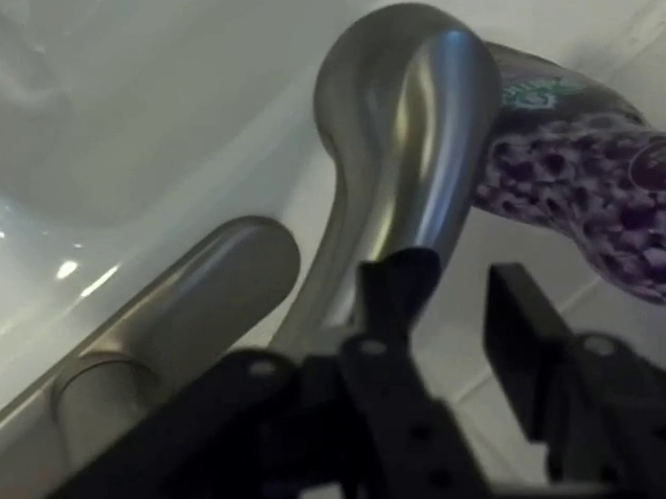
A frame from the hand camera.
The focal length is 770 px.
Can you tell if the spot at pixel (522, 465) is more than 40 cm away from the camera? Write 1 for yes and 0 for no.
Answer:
0
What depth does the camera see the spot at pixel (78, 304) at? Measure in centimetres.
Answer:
40.3 cm
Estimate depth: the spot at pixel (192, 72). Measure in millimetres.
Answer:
482 mm
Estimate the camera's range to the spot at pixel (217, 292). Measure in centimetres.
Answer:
42.0 cm
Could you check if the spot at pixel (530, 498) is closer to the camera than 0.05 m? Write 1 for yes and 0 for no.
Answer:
0
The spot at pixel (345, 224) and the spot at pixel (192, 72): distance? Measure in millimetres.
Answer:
313 mm
